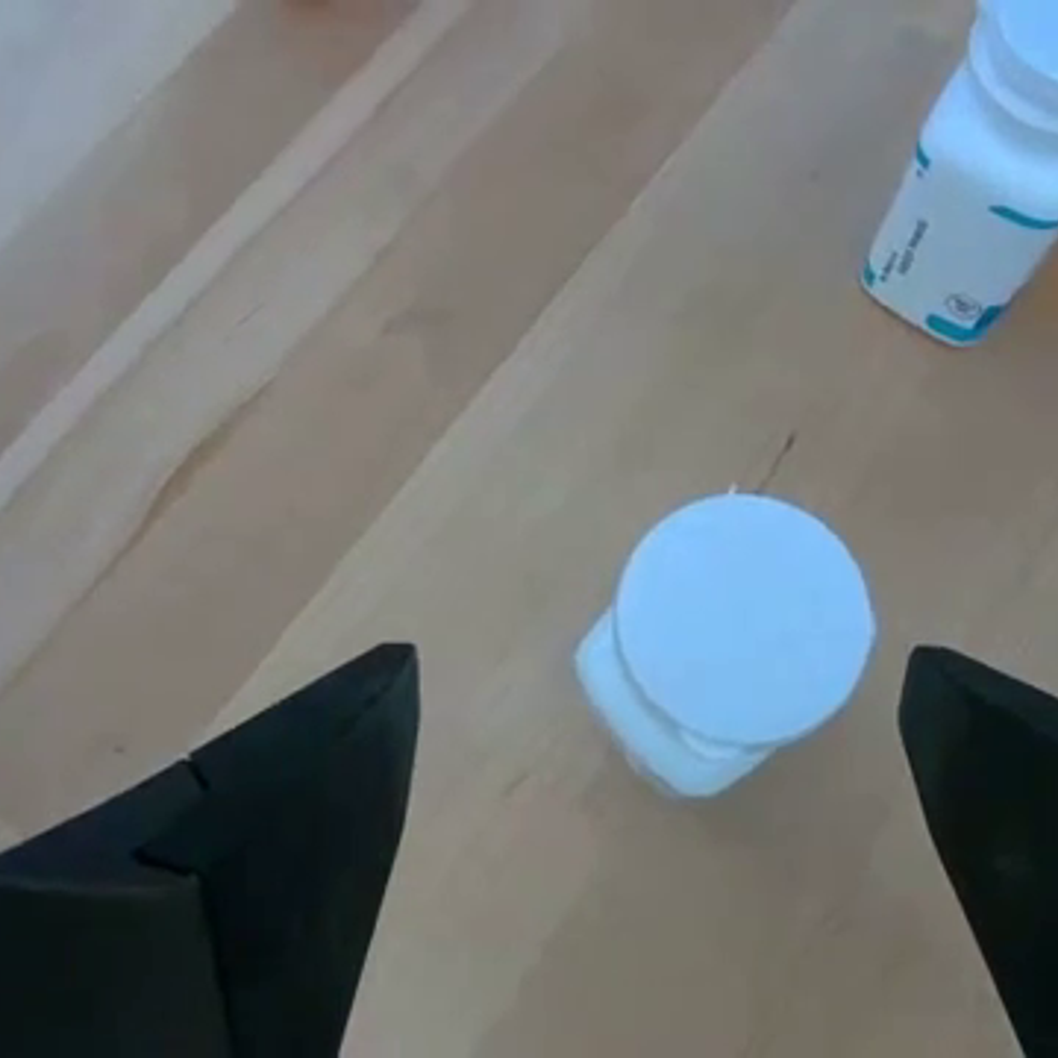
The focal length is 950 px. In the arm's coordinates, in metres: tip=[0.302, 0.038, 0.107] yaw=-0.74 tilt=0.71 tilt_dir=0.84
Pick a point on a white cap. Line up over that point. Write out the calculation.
White cap: pixel (745, 618)
Where the gripper would land: (637, 763)
Gap right in the picture ~ 0.016 m
Gap up in the picture ~ 0.019 m
Picture right, in the arm's axes = (cos(yaw), sin(yaw)) = (cos(-0.74), sin(-0.74)) = (0.738, -0.674)
Picture up, in the arm's axes = (-sin(yaw), cos(yaw)) = (0.674, 0.738)
Move = gap right * picture right + gap up * picture up = 0.016 * (0.738, -0.674) + 0.019 * (0.674, 0.738) = (0.025, 0.003) m
New position = tip + move = (0.302, 0.038) + (0.025, 0.003) = (0.327, 0.041) m
Length of the move = sqrt(0.025**2 + 0.003**2) = 0.025 m
Lined up before the move (within 0.02 m)? 0.025 >= 0.02, so no
